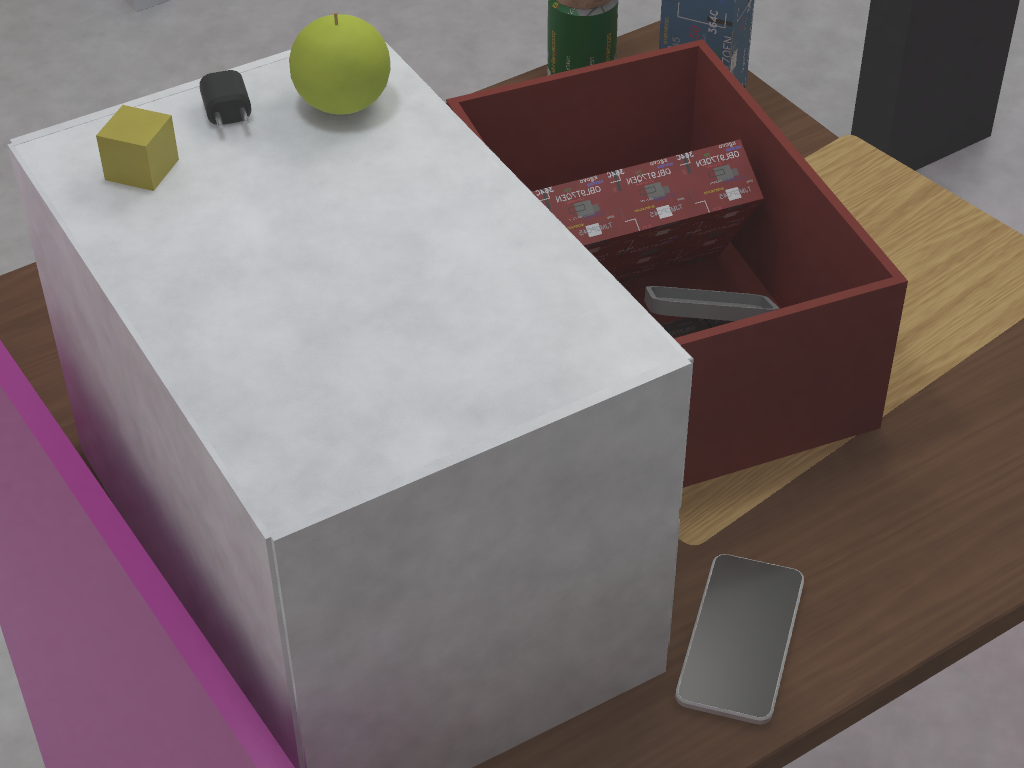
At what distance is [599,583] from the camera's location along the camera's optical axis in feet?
4.25

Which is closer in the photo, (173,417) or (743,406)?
(173,417)

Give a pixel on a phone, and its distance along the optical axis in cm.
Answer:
(740, 639), 143.1 cm

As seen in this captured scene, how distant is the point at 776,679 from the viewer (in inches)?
55.24

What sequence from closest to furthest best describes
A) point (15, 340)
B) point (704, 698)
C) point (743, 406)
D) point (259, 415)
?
point (259, 415) < point (704, 698) < point (743, 406) < point (15, 340)

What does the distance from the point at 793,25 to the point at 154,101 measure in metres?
2.54

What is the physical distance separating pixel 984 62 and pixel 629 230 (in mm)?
1911

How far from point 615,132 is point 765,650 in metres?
0.57

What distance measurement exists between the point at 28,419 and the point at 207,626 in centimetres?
21.0

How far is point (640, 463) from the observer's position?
1232mm

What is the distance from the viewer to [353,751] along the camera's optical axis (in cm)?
126.3

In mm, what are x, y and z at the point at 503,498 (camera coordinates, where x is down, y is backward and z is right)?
(73, -1176, -5)

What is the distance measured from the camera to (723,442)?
60.56 inches

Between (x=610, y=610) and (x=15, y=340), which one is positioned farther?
(x=15, y=340)

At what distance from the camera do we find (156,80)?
362.1 cm

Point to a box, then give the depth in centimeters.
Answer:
[659, 210], 161.9 centimeters

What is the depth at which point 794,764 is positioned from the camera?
245.8 cm

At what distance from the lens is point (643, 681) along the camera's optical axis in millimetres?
1411

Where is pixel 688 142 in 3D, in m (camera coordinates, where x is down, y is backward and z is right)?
(-0.239, -1.814, 0.174)
